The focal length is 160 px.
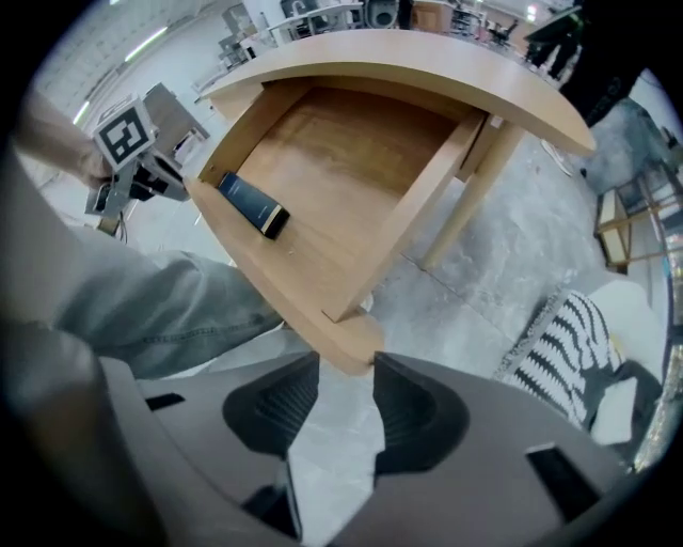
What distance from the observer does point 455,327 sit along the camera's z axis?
416mm

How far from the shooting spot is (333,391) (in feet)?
1.481

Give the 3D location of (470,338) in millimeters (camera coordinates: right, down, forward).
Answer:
(384, 193, 401)

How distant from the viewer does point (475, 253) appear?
0.434m

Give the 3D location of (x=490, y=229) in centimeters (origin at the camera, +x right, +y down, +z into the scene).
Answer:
(50.6, -15.7, 43.6)

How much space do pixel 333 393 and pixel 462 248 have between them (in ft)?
2.033

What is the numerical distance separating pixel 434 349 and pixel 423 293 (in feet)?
0.570

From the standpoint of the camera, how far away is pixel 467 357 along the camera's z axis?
1.288 ft

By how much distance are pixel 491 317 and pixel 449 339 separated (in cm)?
15.9

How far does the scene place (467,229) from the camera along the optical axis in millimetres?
451

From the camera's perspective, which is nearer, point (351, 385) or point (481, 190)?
point (481, 190)

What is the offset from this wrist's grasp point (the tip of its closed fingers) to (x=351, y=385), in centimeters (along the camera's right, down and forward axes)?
(3.1, 28.9, 33.8)

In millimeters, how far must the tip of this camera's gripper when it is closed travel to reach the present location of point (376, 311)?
380

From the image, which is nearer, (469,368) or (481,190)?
(481,190)

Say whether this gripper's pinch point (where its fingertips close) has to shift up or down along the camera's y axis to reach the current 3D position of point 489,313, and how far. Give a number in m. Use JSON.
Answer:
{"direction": "down", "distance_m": 0.069}

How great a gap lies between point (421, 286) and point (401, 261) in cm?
9.6

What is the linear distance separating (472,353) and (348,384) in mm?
396

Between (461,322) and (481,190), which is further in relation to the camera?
(461,322)

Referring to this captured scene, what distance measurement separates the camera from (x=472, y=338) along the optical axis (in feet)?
1.311

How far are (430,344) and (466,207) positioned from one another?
0.383 meters

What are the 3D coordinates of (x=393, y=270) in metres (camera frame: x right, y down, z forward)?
(0.149, -0.011, 0.475)

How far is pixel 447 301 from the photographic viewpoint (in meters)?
0.431

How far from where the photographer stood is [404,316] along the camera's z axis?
0.449m

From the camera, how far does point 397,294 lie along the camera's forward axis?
463mm
